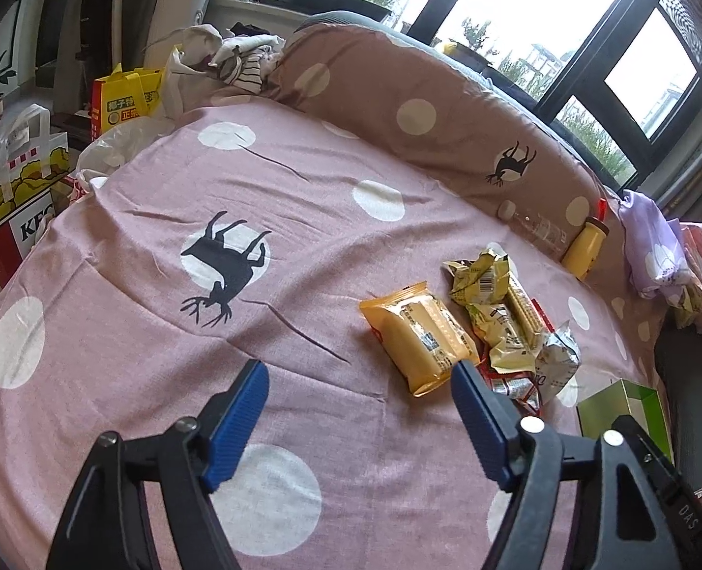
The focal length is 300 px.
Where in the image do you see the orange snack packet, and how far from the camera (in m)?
(420, 340), 0.211 m

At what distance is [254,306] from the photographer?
0.633 feet

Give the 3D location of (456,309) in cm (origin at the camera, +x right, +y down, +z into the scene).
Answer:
(10.7, 2.4, 29.0)

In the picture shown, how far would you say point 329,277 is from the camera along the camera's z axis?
9.48 inches

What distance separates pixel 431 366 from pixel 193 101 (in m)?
0.510

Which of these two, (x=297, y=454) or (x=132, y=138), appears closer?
(x=297, y=454)

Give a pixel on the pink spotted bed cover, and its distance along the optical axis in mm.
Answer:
(117, 270), 162 mm

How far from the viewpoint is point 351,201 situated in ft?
1.041

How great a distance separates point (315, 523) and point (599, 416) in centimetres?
32.5

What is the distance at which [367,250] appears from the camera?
274mm

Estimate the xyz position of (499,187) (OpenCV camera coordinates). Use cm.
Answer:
(27.7, -18.4, 49.5)

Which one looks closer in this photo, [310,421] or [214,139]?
[310,421]

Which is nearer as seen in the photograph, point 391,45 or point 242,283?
point 242,283

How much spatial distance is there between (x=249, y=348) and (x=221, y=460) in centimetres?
12.1

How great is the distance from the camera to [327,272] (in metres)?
0.240

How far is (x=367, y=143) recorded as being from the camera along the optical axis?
43.6cm

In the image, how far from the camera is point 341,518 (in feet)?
0.455

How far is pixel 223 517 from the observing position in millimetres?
114

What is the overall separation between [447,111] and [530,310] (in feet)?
1.226

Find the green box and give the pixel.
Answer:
[624,407]
